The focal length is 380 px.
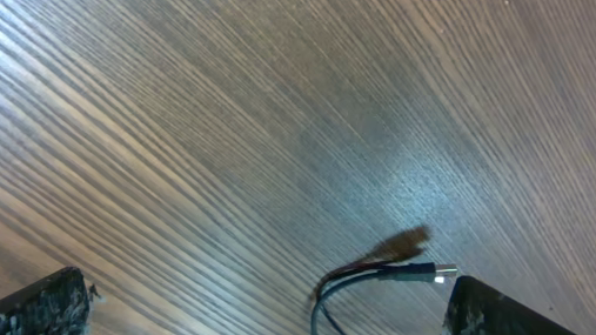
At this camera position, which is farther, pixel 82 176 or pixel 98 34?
pixel 82 176

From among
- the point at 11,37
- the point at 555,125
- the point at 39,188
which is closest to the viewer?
the point at 11,37

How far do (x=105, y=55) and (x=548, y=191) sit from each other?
0.276 m

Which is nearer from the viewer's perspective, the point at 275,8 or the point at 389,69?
the point at 275,8

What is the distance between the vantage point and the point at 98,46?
0.557 ft

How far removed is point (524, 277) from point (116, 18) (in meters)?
0.324

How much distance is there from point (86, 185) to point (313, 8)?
15.3cm

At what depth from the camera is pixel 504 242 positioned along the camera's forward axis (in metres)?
0.277

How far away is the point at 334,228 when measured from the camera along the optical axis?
0.247 meters

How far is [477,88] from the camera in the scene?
0.696 feet

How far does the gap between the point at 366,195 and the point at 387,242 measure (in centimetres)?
4.4

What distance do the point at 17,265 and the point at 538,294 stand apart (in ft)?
1.233

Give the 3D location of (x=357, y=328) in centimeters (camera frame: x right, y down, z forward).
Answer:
(4.6, 12.6, 30.3)

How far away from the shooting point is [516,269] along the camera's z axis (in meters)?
0.294

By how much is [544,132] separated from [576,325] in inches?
8.27

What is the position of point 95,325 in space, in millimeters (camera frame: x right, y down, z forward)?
(-143, 112, 262)

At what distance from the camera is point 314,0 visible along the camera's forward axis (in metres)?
0.175

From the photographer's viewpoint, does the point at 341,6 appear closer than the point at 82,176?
Yes

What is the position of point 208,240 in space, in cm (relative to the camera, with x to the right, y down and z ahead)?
(-5.6, 4.6, 23.7)

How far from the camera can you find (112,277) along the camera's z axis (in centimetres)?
24.2

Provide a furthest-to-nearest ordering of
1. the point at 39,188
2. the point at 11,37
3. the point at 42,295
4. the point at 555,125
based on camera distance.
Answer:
the point at 555,125
the point at 39,188
the point at 11,37
the point at 42,295

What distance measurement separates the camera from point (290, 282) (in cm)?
26.6

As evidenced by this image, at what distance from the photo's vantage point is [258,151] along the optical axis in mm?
211
